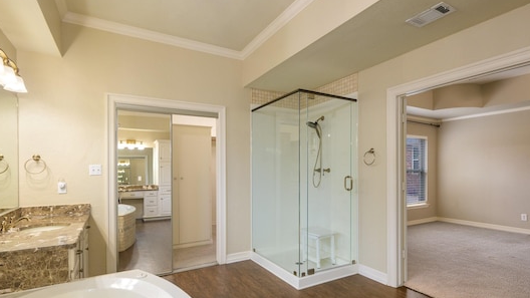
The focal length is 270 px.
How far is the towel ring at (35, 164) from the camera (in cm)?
259.4
